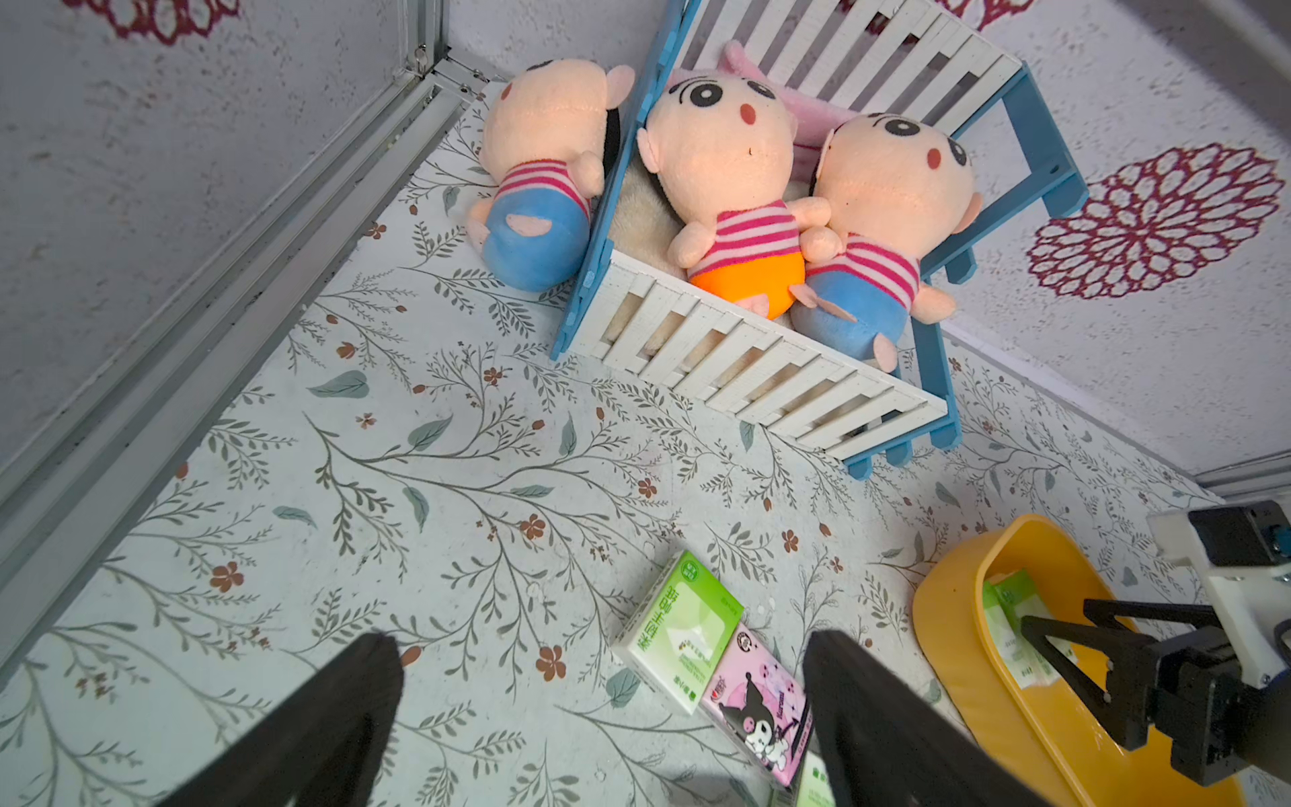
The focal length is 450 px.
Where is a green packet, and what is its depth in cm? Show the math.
Location: (674, 640)
Edge pixels: (647, 683), (721, 583)
Apparent span = sqrt((721 - 647)^2 + (683 - 583)^2) = 124 px
Actual span ≈ 7.3 cm
Distance from the camera = focal length * actual span / apparent span = 450 * 7.3 / 124 = 26.5 cm
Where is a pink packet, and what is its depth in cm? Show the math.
Location: (755, 699)
Edge pixels: (719, 662), (806, 749)
Apparent span = sqrt((806 - 719)^2 + (749 - 662)^2) = 123 px
Actual span ≈ 7.4 cm
Distance from the camera = focal length * actual span / apparent span = 450 * 7.4 / 123 = 27.1 cm
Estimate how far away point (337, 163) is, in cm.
37.9
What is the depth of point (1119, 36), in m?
0.36
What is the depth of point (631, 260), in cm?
28.3
